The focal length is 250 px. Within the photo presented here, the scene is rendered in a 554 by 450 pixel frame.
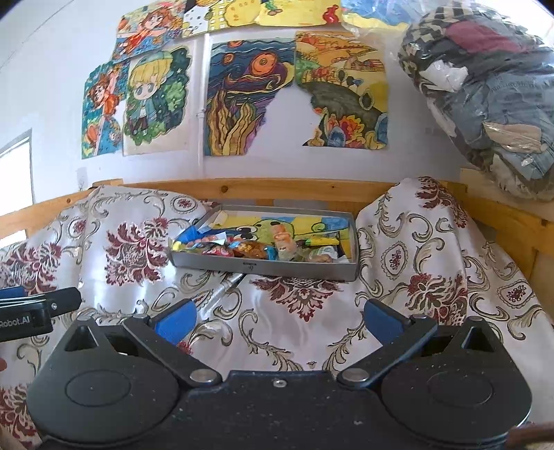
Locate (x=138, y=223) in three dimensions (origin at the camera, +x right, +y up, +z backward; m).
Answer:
(-0.319, 0.035, -0.522)

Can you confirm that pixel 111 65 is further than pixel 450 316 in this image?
Yes

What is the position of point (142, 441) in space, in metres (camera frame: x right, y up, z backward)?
(-0.026, -0.038, -0.032)

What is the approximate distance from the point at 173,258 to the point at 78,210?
12.29 inches

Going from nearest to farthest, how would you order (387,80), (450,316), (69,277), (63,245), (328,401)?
1. (328,401)
2. (450,316)
3. (69,277)
4. (63,245)
5. (387,80)

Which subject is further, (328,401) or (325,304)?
(325,304)

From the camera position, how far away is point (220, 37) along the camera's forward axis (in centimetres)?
61.0

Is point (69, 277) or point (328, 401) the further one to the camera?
point (69, 277)

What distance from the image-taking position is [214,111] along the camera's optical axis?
685 mm

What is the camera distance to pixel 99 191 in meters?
0.550

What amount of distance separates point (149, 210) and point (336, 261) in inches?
16.97

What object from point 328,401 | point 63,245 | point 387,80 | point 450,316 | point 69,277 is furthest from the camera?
point 387,80

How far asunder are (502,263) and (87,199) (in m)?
0.964

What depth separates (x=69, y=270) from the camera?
39.7 centimetres

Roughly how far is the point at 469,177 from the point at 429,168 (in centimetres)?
13.2

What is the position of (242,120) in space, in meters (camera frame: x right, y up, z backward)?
(-0.109, 0.340, -0.688)

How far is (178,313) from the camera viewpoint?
0.353 ft

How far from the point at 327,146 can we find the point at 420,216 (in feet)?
1.186

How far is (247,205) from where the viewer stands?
689mm

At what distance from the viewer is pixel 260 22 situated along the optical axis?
0.574m

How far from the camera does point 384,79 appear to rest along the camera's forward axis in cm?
60.2

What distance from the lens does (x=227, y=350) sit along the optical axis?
34.9 cm

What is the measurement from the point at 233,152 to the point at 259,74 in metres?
0.249
